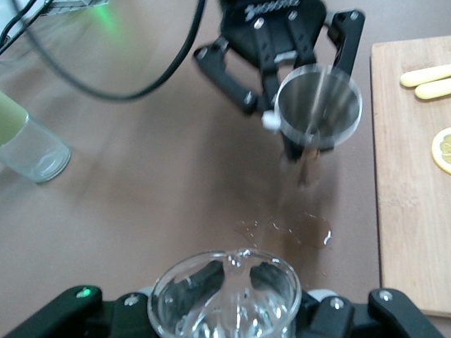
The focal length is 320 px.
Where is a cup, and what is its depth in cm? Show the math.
Pixel: (30, 149)
Edge pixels: (3, 162), (37, 120)
Apparent span = sqrt((37 - 3)^2 + (162 - 120)^2) = 54 px
Physical span ≈ 7.0 cm
Distance from the camera = focal length * physical span / apparent span = 320 * 7.0 / 54 = 41.5 cm
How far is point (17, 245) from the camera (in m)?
0.410
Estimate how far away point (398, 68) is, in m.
0.396
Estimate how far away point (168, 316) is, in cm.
10.1
